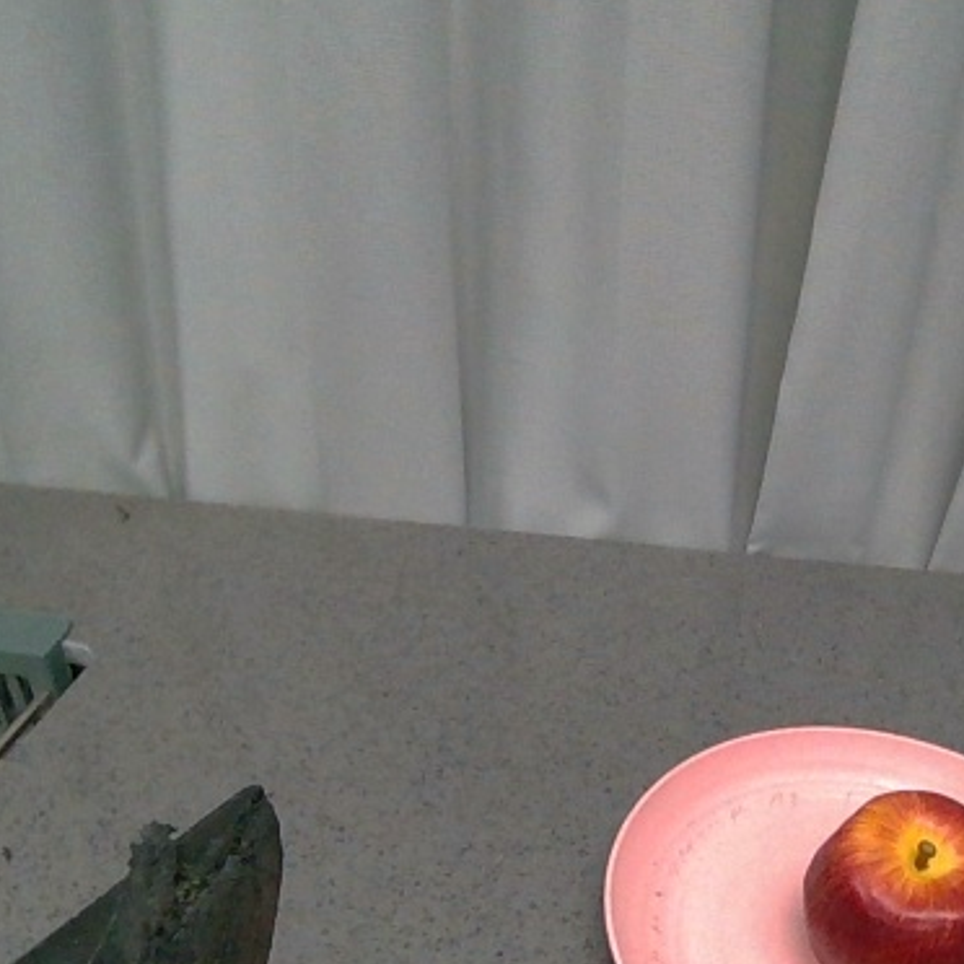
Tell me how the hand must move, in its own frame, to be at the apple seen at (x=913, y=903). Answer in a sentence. Using the gripper's own axes, the move from the fingertips to the apple seen at (x=913, y=903) is 0.102 metres right, 0.205 metres down and 0.195 metres forward.
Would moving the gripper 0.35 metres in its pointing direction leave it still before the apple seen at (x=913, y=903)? No
